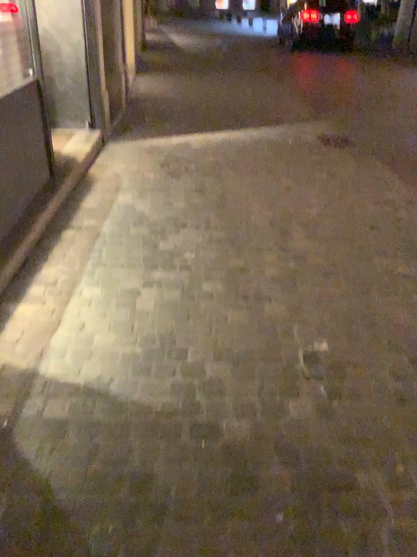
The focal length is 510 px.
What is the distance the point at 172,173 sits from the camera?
4.37 meters

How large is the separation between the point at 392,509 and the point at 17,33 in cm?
341

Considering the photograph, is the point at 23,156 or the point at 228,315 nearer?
the point at 228,315

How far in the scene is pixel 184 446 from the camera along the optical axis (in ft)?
5.60

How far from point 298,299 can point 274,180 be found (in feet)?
6.51

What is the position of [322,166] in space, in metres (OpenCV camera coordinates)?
(1.07, -1.05, 4.81)

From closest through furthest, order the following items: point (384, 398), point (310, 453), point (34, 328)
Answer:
point (310, 453), point (384, 398), point (34, 328)

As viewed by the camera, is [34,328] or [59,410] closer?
[59,410]

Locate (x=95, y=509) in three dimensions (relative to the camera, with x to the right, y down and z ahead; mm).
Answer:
(-324, 661, 1466)

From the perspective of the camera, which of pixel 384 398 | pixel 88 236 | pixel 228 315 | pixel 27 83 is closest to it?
pixel 384 398

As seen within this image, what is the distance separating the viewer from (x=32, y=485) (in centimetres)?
153

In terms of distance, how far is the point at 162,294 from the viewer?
8.46ft

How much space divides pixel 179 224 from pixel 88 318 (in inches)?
49.6

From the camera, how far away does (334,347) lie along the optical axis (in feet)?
7.39

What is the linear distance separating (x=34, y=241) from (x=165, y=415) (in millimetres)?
1628

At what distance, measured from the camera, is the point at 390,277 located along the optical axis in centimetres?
289

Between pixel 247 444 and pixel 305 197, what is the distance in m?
2.66

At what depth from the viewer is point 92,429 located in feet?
5.73

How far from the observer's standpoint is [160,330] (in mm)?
2291

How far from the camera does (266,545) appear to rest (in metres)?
1.39

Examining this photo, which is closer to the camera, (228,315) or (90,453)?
(90,453)

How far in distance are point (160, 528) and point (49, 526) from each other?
31cm

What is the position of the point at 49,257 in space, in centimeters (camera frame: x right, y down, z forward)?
(-88, -11, 285)
